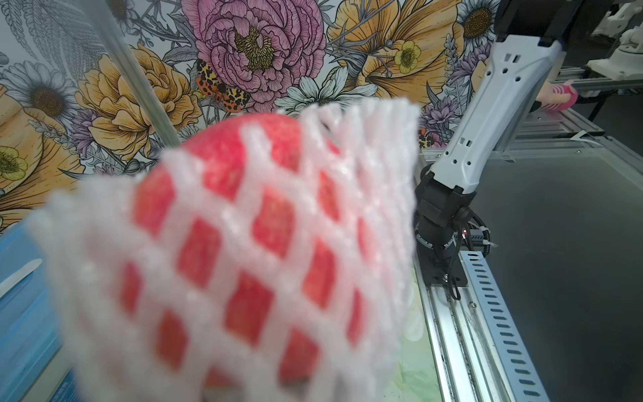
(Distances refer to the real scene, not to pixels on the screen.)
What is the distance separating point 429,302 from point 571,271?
254mm

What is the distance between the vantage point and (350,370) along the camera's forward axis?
6.4 centimetres

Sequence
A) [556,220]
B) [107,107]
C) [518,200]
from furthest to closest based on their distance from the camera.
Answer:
[107,107] → [518,200] → [556,220]

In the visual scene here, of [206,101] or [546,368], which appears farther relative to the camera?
[206,101]

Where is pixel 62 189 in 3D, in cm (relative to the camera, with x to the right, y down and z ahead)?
(-55.5, -1.0, 49.5)

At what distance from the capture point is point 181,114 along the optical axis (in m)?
0.725

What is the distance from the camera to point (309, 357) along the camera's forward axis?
0.061 m

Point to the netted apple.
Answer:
(243, 209)

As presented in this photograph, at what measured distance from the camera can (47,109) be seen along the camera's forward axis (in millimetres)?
476

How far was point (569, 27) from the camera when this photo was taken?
0.817 ft

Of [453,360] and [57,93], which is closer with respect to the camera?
[453,360]

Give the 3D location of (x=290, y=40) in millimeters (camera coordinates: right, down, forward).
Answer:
(-58, -352, 551)

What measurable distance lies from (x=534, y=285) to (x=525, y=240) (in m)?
0.092

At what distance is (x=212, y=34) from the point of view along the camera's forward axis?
562mm

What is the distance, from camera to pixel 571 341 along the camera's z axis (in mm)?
328

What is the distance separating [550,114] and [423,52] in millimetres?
556

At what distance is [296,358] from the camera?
0.200 ft

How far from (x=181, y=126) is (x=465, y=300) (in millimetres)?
879
